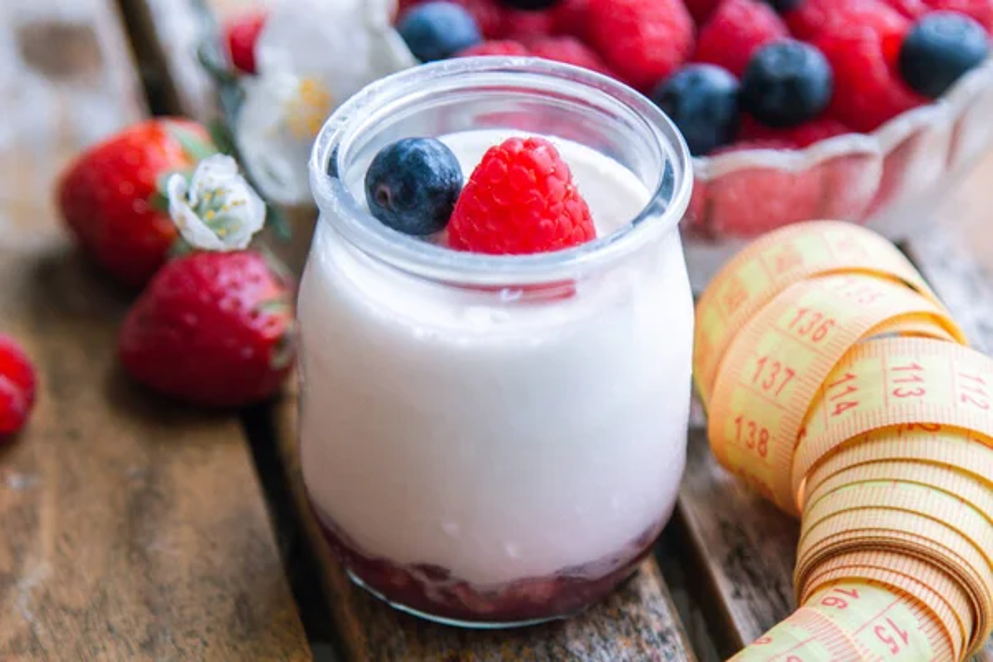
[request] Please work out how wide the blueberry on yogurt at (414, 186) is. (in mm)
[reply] approximately 16 mm
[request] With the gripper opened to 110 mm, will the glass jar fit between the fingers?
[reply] yes
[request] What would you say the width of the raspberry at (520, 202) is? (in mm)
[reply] approximately 21 mm
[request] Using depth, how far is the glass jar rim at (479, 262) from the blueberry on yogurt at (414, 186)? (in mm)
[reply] approximately 24 mm
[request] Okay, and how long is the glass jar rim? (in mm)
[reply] approximately 62 mm
